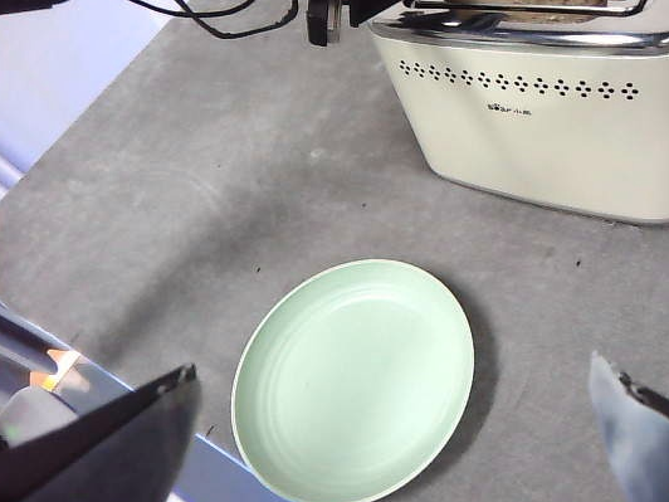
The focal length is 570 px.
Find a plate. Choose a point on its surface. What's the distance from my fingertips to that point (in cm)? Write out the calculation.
Where the fingertips would meet: pixel (400, 379), depth ≈ 13.4 cm
Plate: pixel (352, 380), depth ≈ 44.7 cm
Forward = object depth − fingertip depth = 44.7 − 13.4 = 31.3 cm
Right of the fingertips ≈ -3.8 cm
Down from the fingertips ≈ 6.2 cm
Distance = √(forward² + right² + down²) = √(31.3² + (-3.8)² + 6.2²) = 32.1 cm
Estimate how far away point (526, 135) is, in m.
0.400
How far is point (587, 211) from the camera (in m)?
0.447
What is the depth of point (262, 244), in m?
0.573
